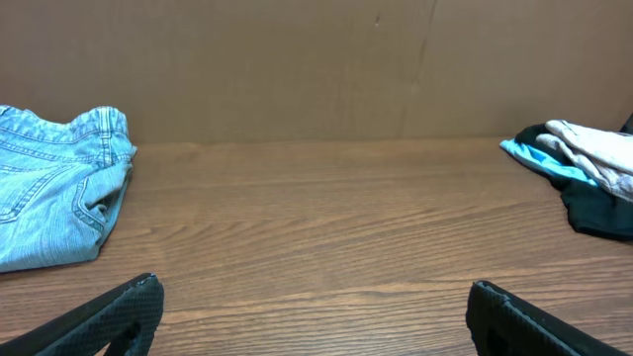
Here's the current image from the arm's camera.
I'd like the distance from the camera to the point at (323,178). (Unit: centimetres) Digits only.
50.6
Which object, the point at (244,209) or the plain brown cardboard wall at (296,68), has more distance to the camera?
plain brown cardboard wall at (296,68)
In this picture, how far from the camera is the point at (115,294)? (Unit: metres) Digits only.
0.076
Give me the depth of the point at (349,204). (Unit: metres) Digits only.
0.449
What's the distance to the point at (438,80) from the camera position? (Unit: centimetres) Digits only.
62.6
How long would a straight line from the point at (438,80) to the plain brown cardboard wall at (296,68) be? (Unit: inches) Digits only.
11.1
